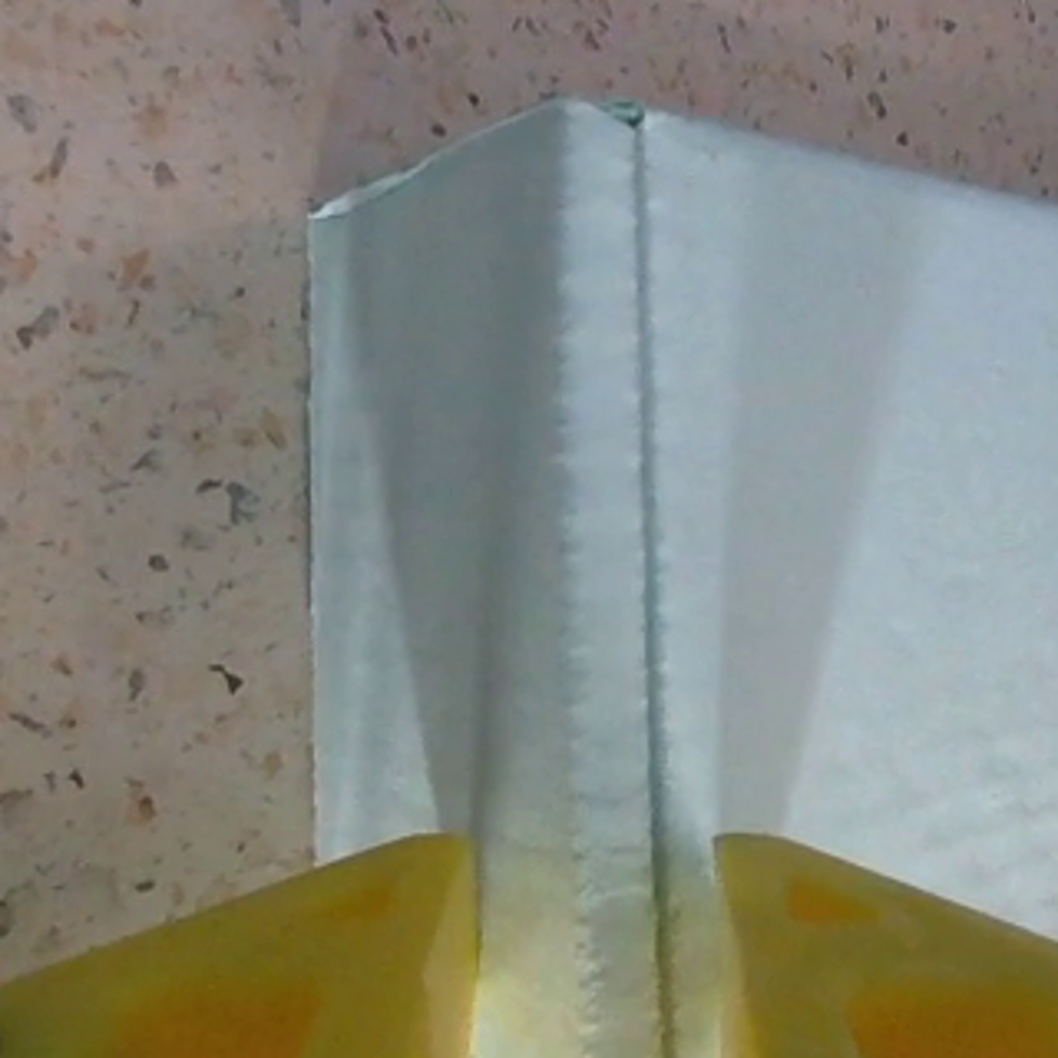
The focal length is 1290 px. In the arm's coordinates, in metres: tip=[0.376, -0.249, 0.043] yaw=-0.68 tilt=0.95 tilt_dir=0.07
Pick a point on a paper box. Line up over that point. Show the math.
Paper box: pixel (891, 517)
Where the gripper would land: (582, 904)
Error right in the picture ≈ 0.029 m
Error up in the picture ≈ 0.028 m
Picture right, in the arm's axes = (cos(yaw), sin(yaw)) = (cos(-0.68), sin(-0.68)) = (0.778, -0.629)
Picture up, in the arm's axes = (-sin(yaw), cos(yaw)) = (0.629, 0.778)
Move = error right × picture right + error up × picture up = 0.029 × (0.778, -0.629) + 0.028 × (0.629, 0.778) = (0.040, 0.004) m
Goal = tip + move = (0.376, -0.249) + (0.040, 0.004) = (0.416, -0.245) m
Length of the move = √(0.040² + 0.004²) = 0.040 m
Lined up before moving (within 0.02 m)? 0.040 ≥ 0.02, so no
